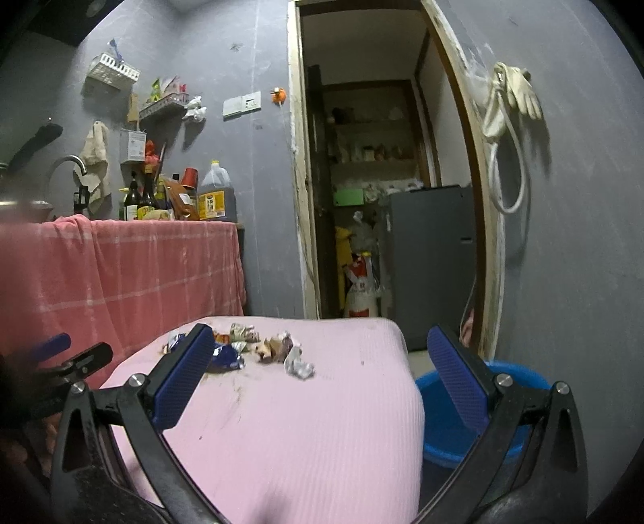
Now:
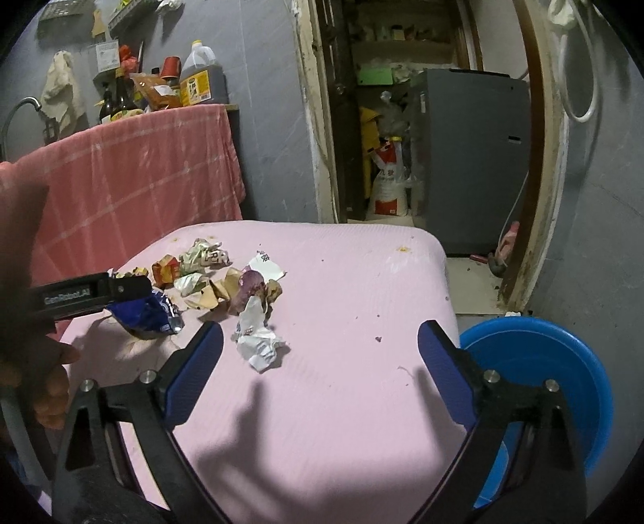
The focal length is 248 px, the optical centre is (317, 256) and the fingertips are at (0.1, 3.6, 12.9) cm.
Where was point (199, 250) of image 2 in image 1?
[245, 327]
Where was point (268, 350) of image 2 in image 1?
[308, 367]
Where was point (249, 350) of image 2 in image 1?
[299, 366]
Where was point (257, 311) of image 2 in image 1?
[296, 353]
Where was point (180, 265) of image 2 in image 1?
[230, 336]
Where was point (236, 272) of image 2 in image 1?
[277, 338]
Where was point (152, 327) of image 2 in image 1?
[225, 363]
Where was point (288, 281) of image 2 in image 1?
[305, 346]
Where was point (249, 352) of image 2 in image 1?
[299, 368]
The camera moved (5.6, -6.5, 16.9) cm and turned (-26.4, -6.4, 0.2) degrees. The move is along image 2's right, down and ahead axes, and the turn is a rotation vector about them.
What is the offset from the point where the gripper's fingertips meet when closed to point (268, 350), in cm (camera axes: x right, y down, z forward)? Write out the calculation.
Match in image 1: (308, 367)
Lens distortion: too large to triangulate
Depth by eye ~ 14.9 cm
Right of the camera ~ -3.1 cm
Down from the camera ~ 6.1 cm
From the fingertips = (right, down, depth) - fingertips = (-3.1, 6.1, 14.9) - (0.1, 3.6, 12.9) = (-3.2, 2.5, 2.0) cm
Between the fingers? no
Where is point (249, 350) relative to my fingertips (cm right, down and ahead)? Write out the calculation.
Match in image 1: (299, 366)
Lens distortion: too large to triangulate
Depth by eye ~ 14.8 cm
Right of the camera ~ -4.4 cm
Down from the camera ~ 6.1 cm
From the fingertips = (right, down, depth) - fingertips = (-4.4, 6.1, 14.8) - (0.1, 3.6, 12.9) = (-4.5, 2.5, 1.9) cm
Between the fingers? no
